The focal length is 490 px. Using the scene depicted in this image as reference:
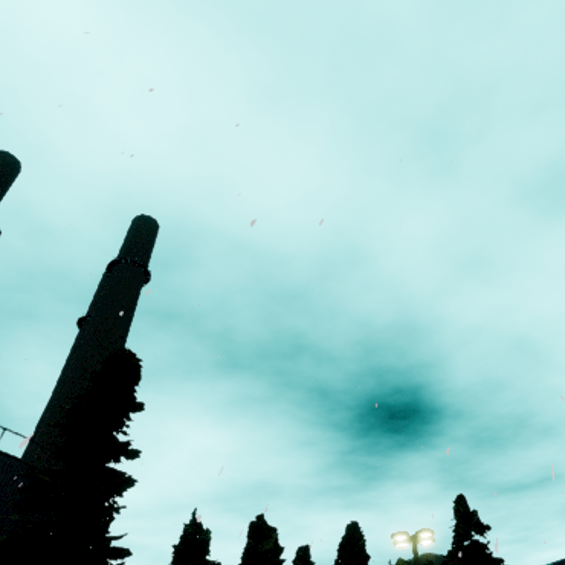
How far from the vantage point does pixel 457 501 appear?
3258 cm

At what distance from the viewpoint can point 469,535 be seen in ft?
100

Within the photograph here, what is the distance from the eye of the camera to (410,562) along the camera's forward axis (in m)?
46.0

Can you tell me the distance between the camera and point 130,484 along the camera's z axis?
2359 centimetres

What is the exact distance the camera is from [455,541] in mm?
30230

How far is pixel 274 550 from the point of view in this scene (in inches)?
1565

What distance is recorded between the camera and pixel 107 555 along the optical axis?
20634mm

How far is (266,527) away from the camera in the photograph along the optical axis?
41310mm

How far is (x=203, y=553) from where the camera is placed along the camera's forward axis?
4243 centimetres
